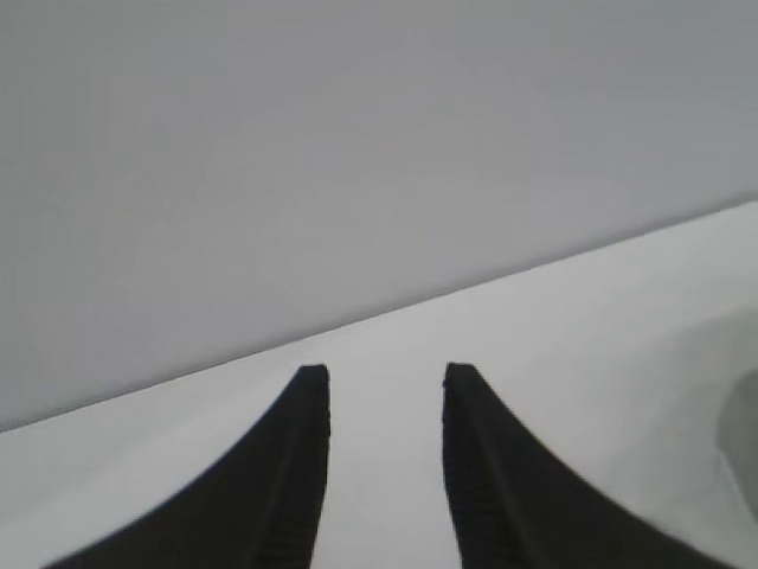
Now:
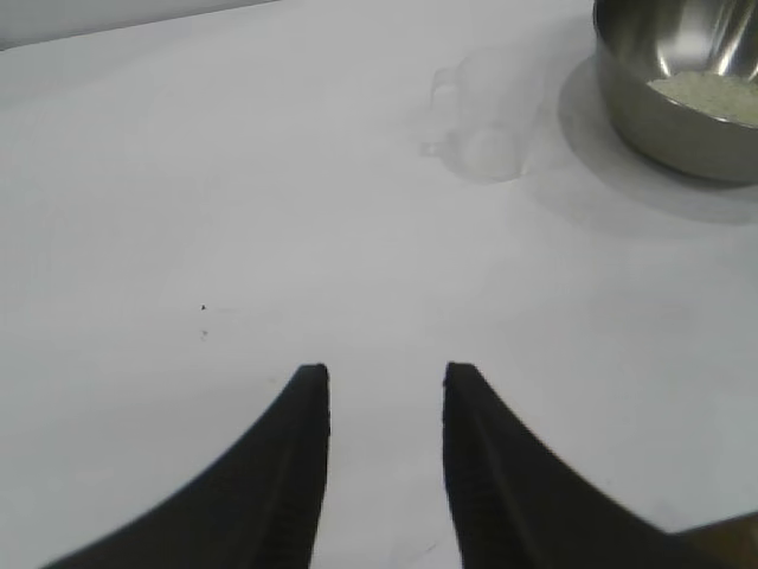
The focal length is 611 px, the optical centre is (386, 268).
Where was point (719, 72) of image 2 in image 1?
out of view
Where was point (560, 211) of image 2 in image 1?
out of view
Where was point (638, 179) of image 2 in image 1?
out of view
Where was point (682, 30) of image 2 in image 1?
out of view
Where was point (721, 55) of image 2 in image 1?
out of view
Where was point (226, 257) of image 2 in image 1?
out of view
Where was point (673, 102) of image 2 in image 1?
out of view
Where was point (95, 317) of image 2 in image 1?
out of view
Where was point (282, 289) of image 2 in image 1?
out of view
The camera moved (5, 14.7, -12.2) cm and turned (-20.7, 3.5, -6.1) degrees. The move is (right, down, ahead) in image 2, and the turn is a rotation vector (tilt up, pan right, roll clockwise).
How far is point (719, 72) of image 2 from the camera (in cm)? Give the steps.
In image 1: out of view, so can't triangulate
Depth ~ 52.4 cm
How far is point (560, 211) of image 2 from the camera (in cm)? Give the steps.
In image 1: out of view, so can't triangulate
Depth ~ 44.6 cm
